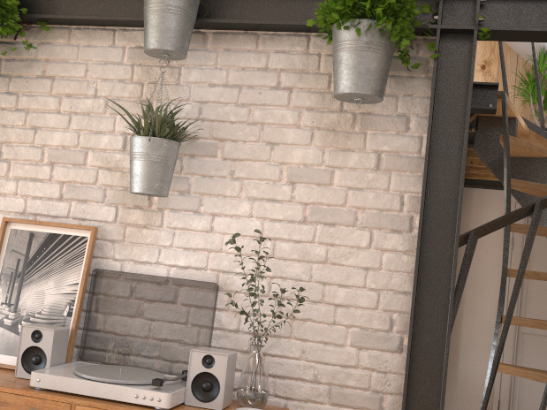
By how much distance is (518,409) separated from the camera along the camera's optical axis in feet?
23.4

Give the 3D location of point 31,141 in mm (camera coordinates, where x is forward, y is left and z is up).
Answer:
(3180, 993, 259)

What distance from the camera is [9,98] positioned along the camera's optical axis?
127 inches

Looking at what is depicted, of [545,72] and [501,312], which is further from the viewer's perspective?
[545,72]

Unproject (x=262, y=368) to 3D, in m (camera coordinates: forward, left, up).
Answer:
(2.71, 0.04, -0.57)

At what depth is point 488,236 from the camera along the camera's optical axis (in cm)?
732

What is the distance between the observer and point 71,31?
3.19 meters

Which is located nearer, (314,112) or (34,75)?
(314,112)

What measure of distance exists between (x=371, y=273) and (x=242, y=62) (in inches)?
37.0

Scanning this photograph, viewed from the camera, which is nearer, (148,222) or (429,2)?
(429,2)

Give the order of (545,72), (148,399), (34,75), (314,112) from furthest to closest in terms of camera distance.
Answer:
(545,72), (34,75), (314,112), (148,399)

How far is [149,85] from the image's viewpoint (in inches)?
121

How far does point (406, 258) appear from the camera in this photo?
2800mm

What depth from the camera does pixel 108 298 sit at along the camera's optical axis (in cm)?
302

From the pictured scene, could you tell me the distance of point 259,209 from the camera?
9.64 ft

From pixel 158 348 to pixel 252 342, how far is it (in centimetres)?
40

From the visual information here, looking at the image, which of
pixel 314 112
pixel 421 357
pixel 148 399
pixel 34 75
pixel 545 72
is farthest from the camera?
pixel 545 72

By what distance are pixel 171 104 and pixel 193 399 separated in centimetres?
114

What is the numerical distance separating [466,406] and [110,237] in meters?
5.10

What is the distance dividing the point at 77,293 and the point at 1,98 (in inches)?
35.7

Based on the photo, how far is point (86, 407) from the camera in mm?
2533

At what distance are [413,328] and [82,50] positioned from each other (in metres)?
1.70

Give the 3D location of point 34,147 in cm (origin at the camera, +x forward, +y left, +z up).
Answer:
(317, 98, 24)
